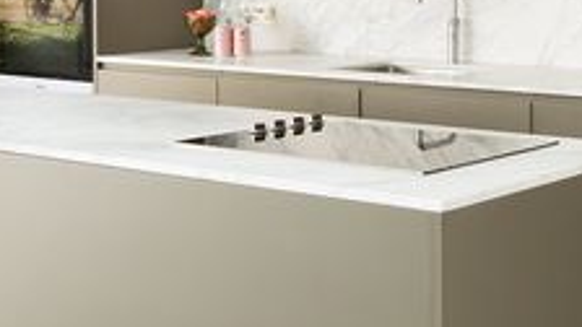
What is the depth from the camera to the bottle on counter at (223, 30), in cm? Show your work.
Opposite edges: (223, 7), (223, 60)
Physical span across the view ≈ 21.3 cm
Span in pixels = 60 − 7 = 53 px
Focal length ≈ 1390 px
Distance from the camera = focal length × physical span / span in pixels = 1390 × 21.3 / 53 = 558.6 cm
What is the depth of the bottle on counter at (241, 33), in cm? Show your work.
Opposite edges: (241, 9), (242, 59)
Physical span across the view ≈ 20.2 cm
Span in pixels = √((242 − 241)² + (59 − 9)²) = 50 px
Distance from the camera = focal length × physical span / span in pixels = 1390 × 20.2 / 50 = 561.6 cm
